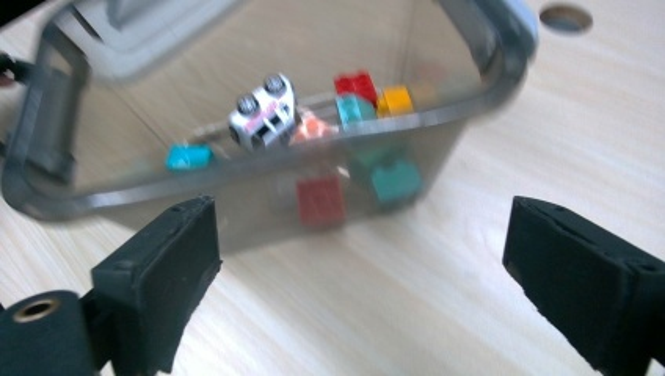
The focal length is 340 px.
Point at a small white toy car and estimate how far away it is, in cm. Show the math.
Location: (262, 121)
Opposite edges: (230, 115), (294, 109)
Apparent size = √((294 - 230)² + (115 - 109)²) = 64 px
Actual size ≈ 4.9 cm
Depth = focal length · actual size / apparent size = 340 · 4.9 / 64 = 26.0 cm
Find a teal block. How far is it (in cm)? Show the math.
Location: (396, 177)
Opposite edges: (374, 189), (418, 174)
Apparent size = √((418 - 374)² + (189 - 174)²) = 46 px
Actual size ≈ 3.1 cm
Depth = focal length · actual size / apparent size = 340 · 3.1 / 46 = 22.9 cm
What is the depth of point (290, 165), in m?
0.14
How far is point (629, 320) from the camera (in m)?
0.06
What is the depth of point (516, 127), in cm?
28.7
